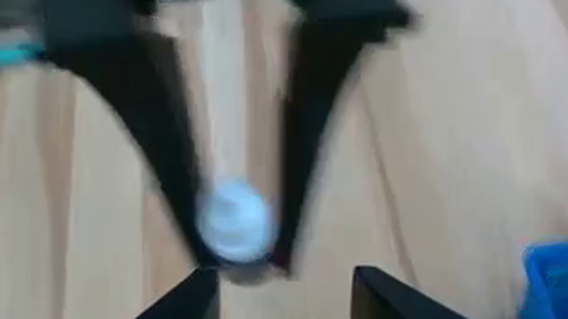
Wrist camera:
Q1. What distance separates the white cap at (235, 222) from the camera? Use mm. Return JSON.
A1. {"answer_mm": 146}

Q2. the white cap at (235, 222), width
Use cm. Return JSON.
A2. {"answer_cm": 1.9}

